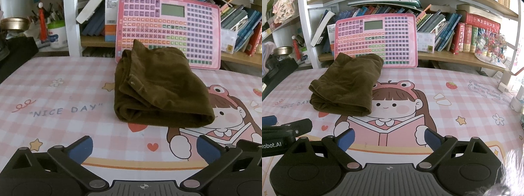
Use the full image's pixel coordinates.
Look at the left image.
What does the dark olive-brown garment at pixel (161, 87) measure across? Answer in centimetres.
The real-world width of the dark olive-brown garment at pixel (161, 87) is close to 17.0 cm.
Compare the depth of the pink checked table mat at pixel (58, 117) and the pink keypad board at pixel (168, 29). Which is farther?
When the pink checked table mat at pixel (58, 117) and the pink keypad board at pixel (168, 29) are compared by camera distance, the farther is the pink keypad board.
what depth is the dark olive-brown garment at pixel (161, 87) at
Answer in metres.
In this image, the depth of the dark olive-brown garment at pixel (161, 87) is roughly 0.271 m.
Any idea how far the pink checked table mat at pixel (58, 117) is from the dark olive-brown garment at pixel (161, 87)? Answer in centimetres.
The distance of the pink checked table mat at pixel (58, 117) from the dark olive-brown garment at pixel (161, 87) is about 19.3 cm.
